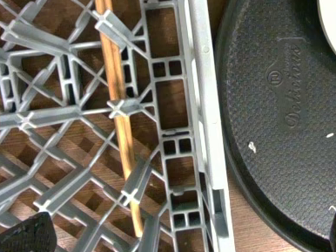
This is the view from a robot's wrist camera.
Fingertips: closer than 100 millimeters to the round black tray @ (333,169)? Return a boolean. False
